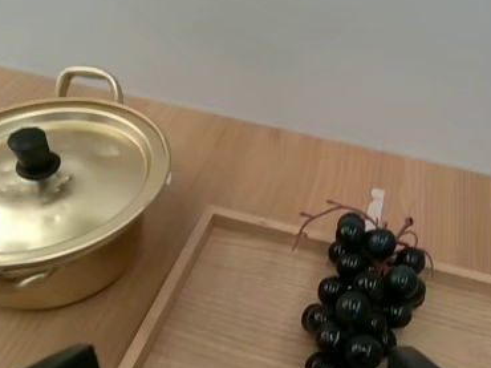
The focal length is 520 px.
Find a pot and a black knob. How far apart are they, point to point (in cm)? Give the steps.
Pot: pixel (20, 205), depth ≈ 31.4 cm
Black knob: pixel (37, 164), depth ≈ 32.5 cm
Gap across the image ≈ 2.7 cm
Depth gap = 32.5 - 31.4 = 1.1 cm
Total distance = √(gap across the image² + depth gap²) = √(2.7² + 1.1²) = 2.9 cm
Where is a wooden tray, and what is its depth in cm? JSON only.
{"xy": [220, 350], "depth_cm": 33.5}
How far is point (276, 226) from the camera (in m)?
0.393
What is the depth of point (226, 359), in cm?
33.0
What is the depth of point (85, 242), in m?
0.296
